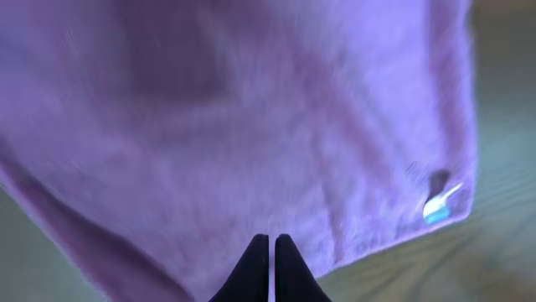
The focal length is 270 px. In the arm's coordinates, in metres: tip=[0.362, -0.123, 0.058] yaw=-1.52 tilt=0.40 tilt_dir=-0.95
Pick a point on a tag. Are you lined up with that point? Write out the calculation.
Tag: pixel (435, 205)
Where the gripper would land: (229, 181)
Offset right in the image: about 0.170 m
Offset up in the image: about -0.041 m
Image right, in the arm's axes = (cos(yaw), sin(yaw)) = (cos(-1.52), sin(-1.52)) = (0.051, -0.999)
Image up, in the arm's axes = (-sin(yaw), cos(yaw)) = (0.999, 0.051)
Move = offset right * image right + offset up * image up = 0.170 * (0.051, -0.999) + (-0.041) * (0.999, 0.051) = (-0.032, -0.172) m
New position = tip + move = (0.362, -0.123) + (-0.032, -0.172) = (0.330, -0.295) m
Distance to move = sqrt((-0.032)^2 + (-0.172)^2) = 0.175 m
Lined up (within 0.02 m)? 0.175 >= 0.02, so no
